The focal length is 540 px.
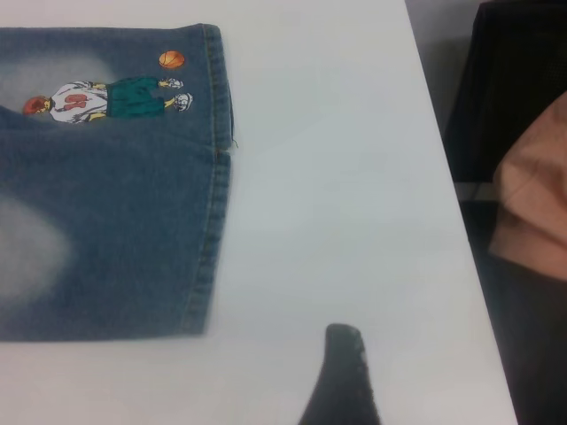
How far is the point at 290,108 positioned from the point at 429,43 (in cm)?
42.0

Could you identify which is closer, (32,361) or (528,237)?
(32,361)

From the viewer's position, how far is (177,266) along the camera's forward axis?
17.89 inches

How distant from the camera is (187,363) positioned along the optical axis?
1.355ft

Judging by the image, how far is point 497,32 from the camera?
29.64 inches

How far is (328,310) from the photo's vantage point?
0.443 meters

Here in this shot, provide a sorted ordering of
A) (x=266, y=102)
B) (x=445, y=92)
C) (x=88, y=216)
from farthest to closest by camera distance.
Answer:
1. (x=445, y=92)
2. (x=266, y=102)
3. (x=88, y=216)

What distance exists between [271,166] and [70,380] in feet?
0.842

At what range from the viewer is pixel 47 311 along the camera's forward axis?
432mm

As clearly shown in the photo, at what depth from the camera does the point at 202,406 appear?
0.396 metres

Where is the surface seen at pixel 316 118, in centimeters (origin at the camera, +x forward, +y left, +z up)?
(56.4, -3.9, 10.5)

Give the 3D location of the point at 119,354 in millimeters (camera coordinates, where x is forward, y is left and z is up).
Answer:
(415, 122, -105)

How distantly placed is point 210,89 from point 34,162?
0.624 ft

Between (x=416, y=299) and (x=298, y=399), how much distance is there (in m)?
0.131

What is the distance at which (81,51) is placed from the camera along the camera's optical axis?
60.8 centimetres

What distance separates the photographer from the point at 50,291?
1.450ft

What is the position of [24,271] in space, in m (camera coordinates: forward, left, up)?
(0.453, 0.212, -0.044)

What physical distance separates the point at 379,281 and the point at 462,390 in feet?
0.344

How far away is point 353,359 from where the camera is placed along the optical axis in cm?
10.7

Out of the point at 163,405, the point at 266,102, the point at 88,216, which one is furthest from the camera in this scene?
the point at 266,102

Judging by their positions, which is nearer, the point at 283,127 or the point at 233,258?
the point at 233,258

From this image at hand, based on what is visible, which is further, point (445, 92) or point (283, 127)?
point (445, 92)

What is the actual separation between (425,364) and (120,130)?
35.6cm
